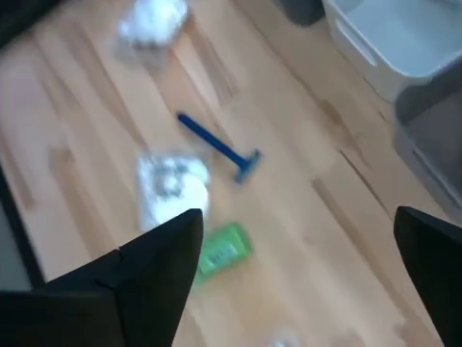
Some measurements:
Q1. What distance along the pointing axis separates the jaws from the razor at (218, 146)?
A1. Approx. 23.0 centimetres.

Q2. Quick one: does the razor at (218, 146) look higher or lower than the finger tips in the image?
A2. Higher.

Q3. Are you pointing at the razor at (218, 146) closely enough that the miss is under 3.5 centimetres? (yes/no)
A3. No.

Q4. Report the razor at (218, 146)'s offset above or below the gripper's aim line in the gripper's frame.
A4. Down by 3.7 centimetres.

